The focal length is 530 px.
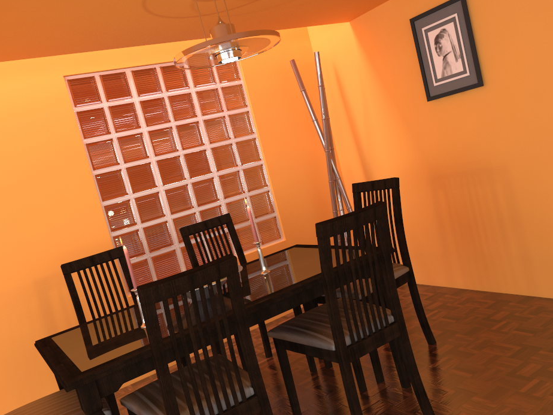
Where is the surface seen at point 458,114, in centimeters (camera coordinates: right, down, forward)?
(97, -50, 283)

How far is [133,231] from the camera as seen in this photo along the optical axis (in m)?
3.00

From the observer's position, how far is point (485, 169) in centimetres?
278

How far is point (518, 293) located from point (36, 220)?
2550 millimetres

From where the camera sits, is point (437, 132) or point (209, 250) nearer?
point (209, 250)

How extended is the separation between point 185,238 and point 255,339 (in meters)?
0.89

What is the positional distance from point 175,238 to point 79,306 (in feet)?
2.93

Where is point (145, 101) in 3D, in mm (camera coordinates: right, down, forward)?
(-760, -612, 3074)

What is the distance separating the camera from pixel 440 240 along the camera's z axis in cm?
317

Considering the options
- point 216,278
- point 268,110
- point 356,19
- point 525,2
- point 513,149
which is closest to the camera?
point 216,278

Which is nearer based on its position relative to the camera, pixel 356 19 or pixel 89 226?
pixel 89 226

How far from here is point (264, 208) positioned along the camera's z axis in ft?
11.3

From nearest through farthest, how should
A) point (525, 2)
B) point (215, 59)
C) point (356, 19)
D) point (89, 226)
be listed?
1. point (215, 59)
2. point (525, 2)
3. point (89, 226)
4. point (356, 19)

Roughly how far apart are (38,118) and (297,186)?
1628 millimetres

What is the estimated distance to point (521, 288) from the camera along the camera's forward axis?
2.79 metres

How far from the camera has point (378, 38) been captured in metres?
3.15

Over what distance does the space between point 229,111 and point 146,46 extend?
0.62 m

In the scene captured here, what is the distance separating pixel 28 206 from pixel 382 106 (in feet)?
6.88

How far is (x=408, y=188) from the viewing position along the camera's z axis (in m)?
3.27

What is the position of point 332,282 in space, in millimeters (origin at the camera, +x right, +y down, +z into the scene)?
(176, 238, 1669)

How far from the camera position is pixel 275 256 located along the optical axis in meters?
2.48

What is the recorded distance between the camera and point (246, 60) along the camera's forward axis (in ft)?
11.2

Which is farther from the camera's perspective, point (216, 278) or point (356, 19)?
point (356, 19)
